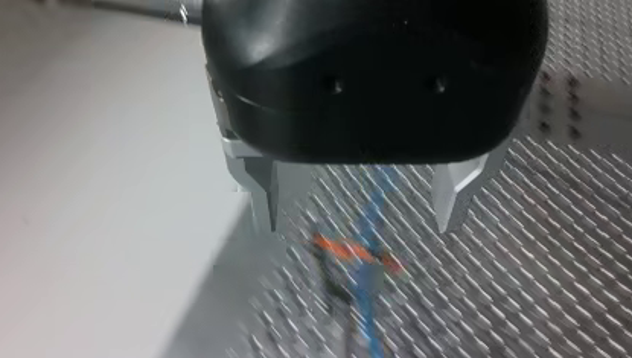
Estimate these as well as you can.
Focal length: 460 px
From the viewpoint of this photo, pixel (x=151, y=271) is thirty-eight centimetres away.
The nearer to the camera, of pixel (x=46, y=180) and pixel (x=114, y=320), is pixel (x=114, y=320).
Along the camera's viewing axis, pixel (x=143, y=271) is thirty-eight centimetres out.
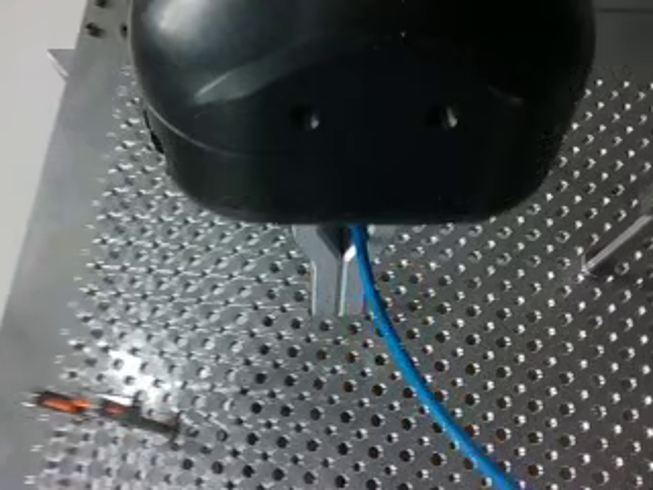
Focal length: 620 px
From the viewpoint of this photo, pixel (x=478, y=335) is forty-three centimetres away.
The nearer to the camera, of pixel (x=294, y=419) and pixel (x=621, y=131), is pixel (x=294, y=419).
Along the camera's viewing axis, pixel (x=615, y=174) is forty-seven centimetres out.
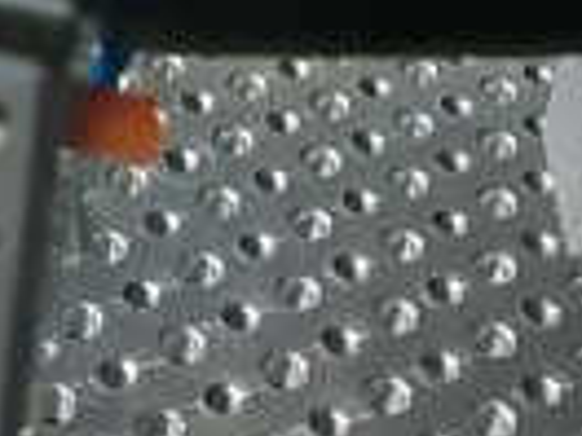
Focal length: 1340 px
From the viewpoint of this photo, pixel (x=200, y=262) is twenty-seven centimetres away.
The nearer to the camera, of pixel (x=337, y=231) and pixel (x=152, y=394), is pixel (x=152, y=394).
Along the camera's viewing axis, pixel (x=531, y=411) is twenty-six centimetres out.
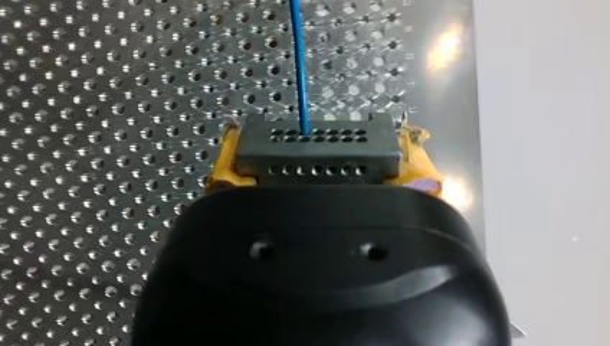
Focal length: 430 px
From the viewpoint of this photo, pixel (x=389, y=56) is thirty-three centimetres away.
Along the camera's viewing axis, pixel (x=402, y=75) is thirty-three centimetres out.
